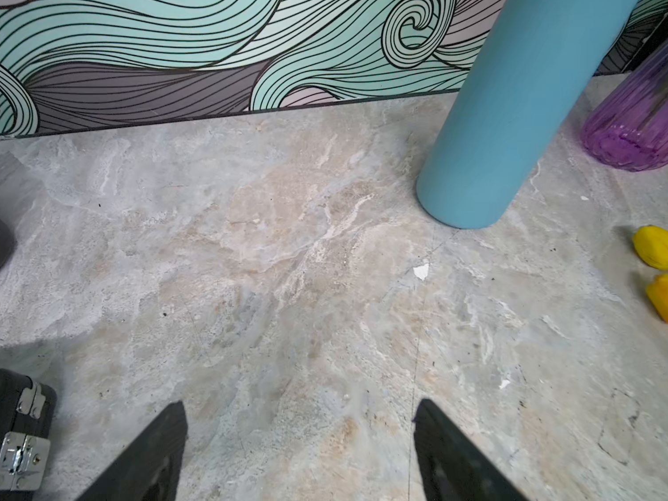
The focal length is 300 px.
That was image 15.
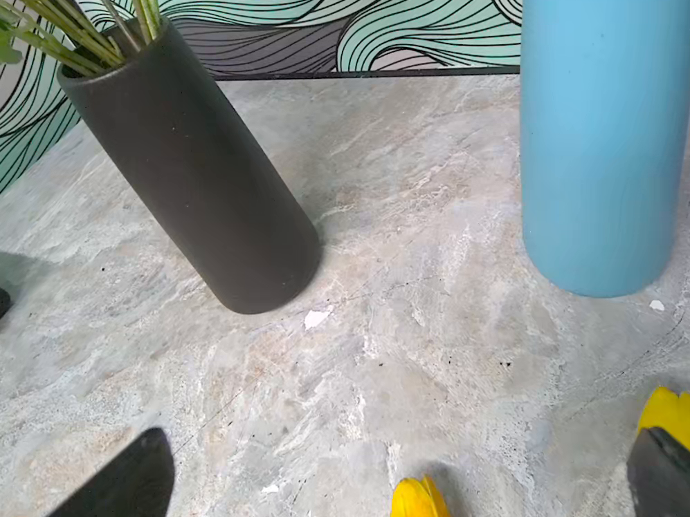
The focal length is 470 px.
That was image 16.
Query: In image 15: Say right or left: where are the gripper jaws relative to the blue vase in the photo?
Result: Left
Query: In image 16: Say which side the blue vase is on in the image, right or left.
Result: Right
